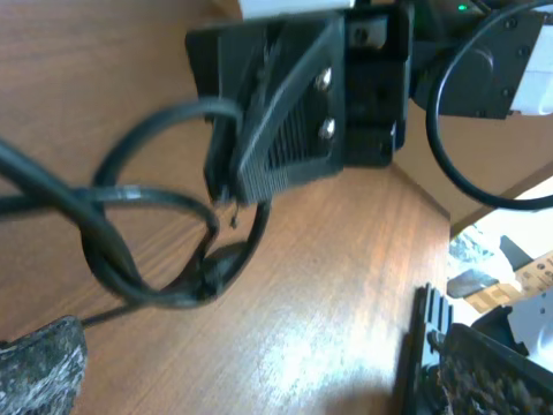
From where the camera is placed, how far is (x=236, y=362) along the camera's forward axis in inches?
14.66

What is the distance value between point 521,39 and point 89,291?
371 millimetres

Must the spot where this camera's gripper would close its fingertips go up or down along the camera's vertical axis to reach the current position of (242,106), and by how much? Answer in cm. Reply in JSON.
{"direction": "up", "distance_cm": 6.8}

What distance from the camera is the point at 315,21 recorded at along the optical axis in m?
0.146

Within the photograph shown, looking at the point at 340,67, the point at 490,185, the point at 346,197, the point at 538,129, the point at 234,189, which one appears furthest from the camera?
the point at 490,185

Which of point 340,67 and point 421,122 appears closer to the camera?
point 340,67

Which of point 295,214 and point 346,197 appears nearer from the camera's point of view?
point 295,214

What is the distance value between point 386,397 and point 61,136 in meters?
0.491

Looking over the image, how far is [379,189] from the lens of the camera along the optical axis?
0.782 m

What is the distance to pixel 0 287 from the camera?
0.296 metres

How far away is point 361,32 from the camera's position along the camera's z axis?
0.539ft

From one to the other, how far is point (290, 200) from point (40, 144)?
342mm

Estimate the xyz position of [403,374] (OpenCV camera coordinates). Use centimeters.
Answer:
(16.9, 22.1, 49.6)

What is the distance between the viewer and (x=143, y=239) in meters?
0.398

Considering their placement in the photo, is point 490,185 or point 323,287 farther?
point 490,185

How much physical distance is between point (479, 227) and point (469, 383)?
2.395m

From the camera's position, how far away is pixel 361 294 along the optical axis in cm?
54.6

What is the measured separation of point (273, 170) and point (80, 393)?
0.265m

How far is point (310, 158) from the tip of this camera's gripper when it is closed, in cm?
8.5

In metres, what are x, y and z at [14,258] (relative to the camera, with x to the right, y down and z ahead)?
(-0.225, 0.044, 0.315)

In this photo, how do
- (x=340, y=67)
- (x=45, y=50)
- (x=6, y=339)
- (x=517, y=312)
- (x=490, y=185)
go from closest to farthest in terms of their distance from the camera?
(x=340, y=67) < (x=6, y=339) < (x=517, y=312) < (x=45, y=50) < (x=490, y=185)

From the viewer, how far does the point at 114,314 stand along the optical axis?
334 millimetres

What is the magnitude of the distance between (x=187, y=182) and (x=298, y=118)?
359 millimetres

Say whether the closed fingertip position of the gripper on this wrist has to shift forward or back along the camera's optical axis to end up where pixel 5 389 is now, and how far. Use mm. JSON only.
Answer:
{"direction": "back", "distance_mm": 31}

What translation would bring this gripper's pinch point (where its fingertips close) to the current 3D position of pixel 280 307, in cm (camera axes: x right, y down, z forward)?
(0.7, 8.5, 35.1)

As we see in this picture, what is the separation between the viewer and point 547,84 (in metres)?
0.219

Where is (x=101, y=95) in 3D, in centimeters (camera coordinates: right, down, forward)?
(-23.5, -15.1, 49.7)
